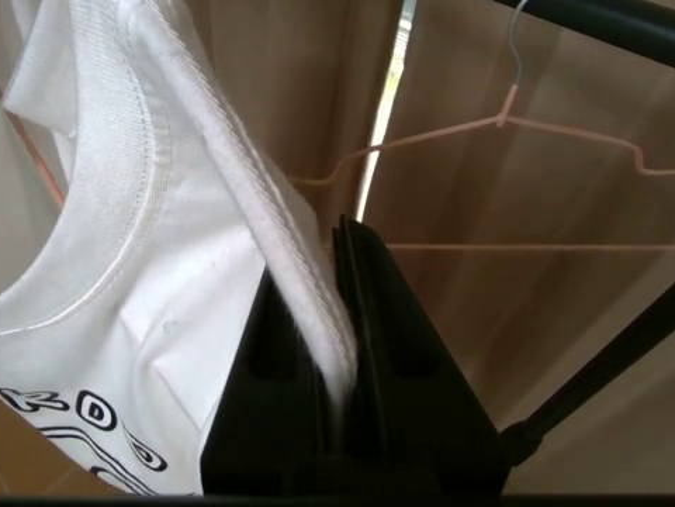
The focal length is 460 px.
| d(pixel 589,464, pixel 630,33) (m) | 0.798 |
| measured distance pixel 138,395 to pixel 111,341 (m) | 0.025 |
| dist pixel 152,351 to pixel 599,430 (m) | 0.822 |
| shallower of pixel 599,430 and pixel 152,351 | pixel 152,351 |
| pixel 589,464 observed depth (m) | 0.826 |
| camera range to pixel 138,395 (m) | 0.178 |
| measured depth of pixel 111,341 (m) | 0.177 |
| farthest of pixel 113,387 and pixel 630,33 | pixel 630,33 |
